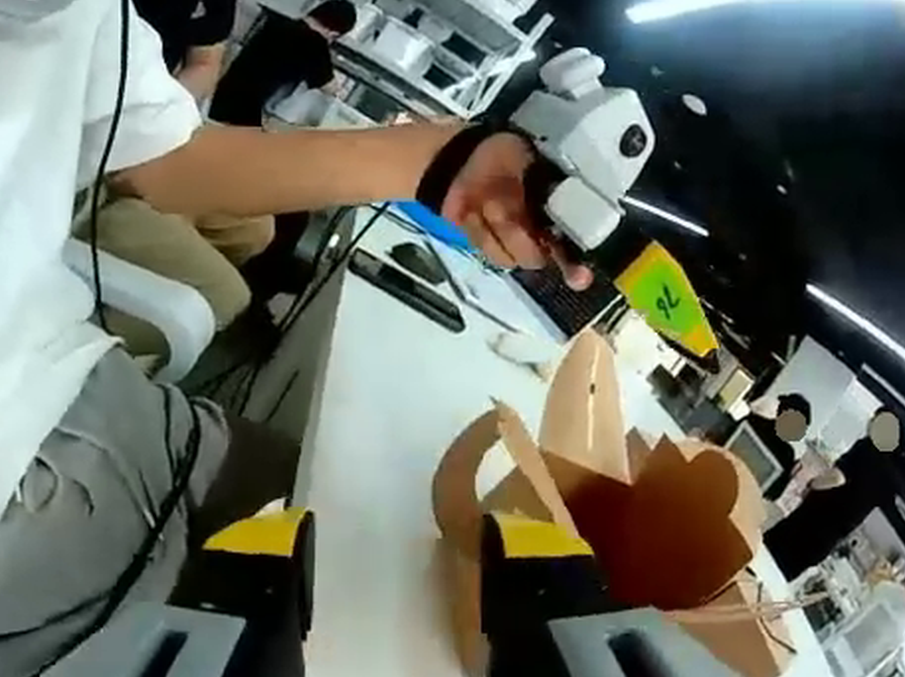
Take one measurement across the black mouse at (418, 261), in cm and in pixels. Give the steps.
True size ≈ 9.2 cm
Endpoints: (397, 245), (443, 280)
Apparent size = √((443 - 397)² + (280 - 245)²) = 58 px
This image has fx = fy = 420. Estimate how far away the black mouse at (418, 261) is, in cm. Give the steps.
Distance from the camera = focal length · true size / apparent size = 420 · 9.2 / 58 = 66.6 cm
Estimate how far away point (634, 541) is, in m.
0.174
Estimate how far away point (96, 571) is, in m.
0.139
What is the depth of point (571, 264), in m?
0.239
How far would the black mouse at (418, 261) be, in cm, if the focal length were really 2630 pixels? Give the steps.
Distance from the camera = focal length · true size / apparent size = 2630 · 9.2 / 58 = 417.2 cm
